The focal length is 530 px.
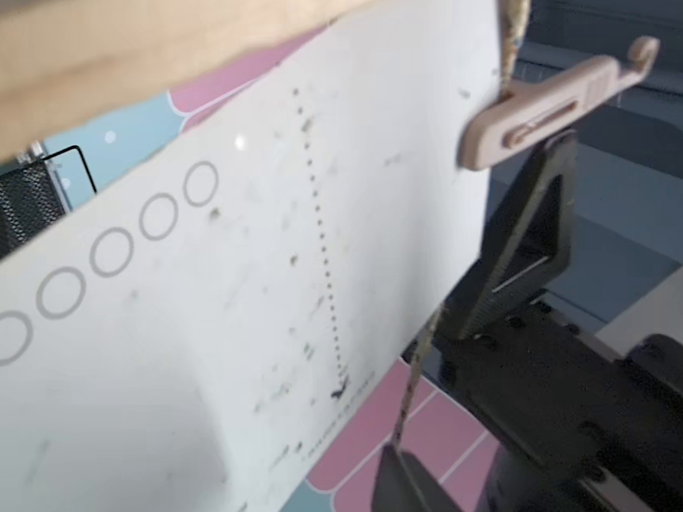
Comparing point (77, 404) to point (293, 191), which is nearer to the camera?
point (77, 404)

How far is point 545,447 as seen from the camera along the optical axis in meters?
0.215

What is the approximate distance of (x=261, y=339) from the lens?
0.103 metres

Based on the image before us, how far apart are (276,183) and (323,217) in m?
0.017

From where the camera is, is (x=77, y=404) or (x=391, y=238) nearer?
(x=77, y=404)

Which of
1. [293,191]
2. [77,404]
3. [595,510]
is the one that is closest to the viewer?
[77,404]

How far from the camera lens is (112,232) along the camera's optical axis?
0.065 m

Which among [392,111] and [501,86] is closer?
[392,111]

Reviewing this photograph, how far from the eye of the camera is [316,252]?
10.8 cm

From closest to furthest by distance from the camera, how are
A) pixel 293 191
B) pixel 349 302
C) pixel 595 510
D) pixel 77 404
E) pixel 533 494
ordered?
1. pixel 77 404
2. pixel 293 191
3. pixel 349 302
4. pixel 595 510
5. pixel 533 494

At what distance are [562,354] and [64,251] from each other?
213 mm

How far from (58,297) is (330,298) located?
2.59 inches

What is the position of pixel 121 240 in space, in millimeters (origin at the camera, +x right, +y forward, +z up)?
(-29, 67, 2)

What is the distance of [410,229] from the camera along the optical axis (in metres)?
0.137

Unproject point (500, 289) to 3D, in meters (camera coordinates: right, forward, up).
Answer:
(0.055, 0.222, -0.010)

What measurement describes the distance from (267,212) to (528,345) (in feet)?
0.565

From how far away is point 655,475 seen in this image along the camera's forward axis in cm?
21.2

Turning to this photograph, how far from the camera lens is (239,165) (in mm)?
81

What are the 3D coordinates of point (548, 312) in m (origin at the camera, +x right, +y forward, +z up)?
(0.083, 0.260, -0.020)

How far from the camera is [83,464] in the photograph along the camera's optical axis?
2.95 inches

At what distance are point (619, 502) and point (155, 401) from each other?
177 millimetres

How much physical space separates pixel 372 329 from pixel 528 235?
11.1 cm

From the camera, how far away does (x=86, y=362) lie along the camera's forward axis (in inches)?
2.70
